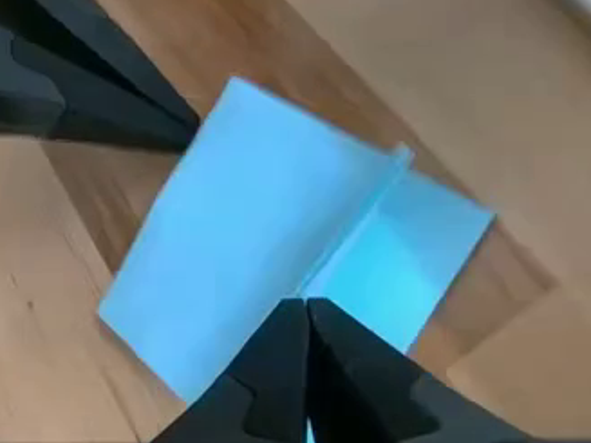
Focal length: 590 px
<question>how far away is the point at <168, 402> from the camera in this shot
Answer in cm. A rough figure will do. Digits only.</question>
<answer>15</answer>
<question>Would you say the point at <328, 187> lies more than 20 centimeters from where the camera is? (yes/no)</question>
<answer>no</answer>
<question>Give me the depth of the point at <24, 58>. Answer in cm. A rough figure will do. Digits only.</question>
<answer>12</answer>
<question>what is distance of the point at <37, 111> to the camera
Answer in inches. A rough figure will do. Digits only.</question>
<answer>5</answer>
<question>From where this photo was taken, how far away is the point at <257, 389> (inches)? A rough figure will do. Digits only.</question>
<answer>3</answer>
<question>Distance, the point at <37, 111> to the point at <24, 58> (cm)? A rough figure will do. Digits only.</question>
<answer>1</answer>
